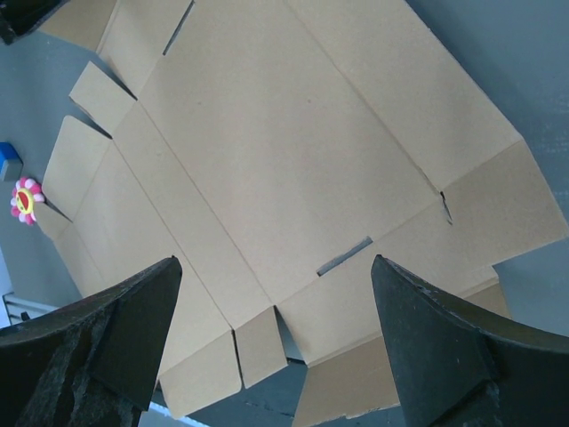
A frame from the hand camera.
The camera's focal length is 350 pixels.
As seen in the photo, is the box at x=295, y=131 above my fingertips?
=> Yes.
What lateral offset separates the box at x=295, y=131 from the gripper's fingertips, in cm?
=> Right by 1.3 cm.
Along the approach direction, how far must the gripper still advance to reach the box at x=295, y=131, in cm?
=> 15.2 cm.
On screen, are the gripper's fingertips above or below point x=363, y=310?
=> Above.
